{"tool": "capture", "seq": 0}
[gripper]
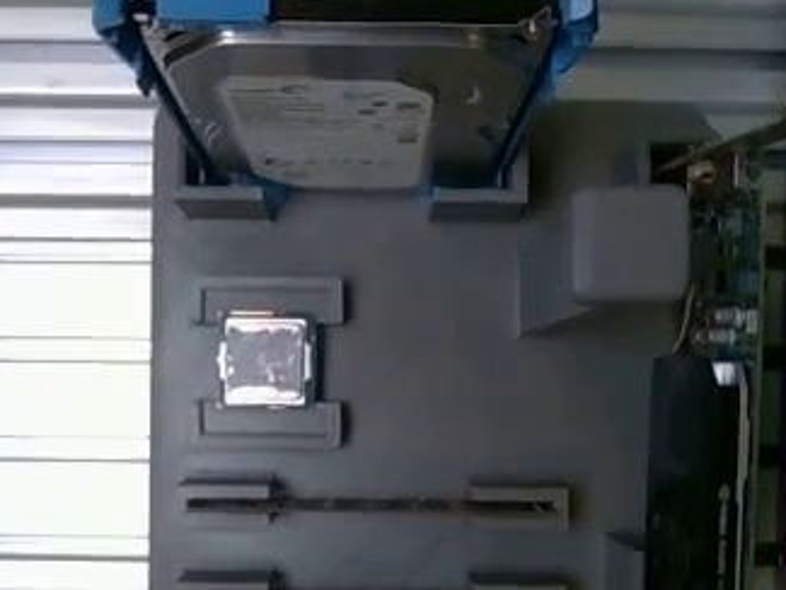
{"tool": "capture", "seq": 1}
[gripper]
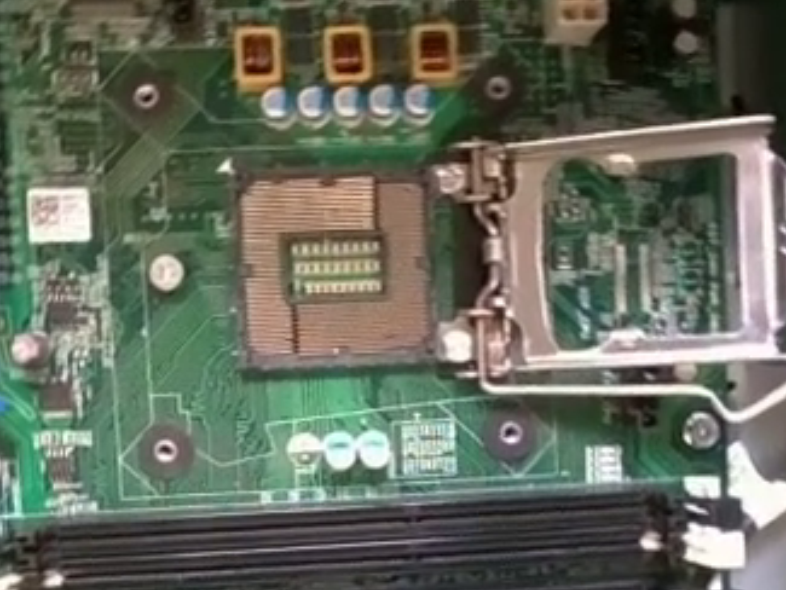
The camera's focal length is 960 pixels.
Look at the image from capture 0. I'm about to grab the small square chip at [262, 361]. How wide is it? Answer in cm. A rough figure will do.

4 cm

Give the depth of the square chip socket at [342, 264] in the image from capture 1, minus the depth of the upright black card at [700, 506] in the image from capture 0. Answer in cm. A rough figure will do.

-10 cm

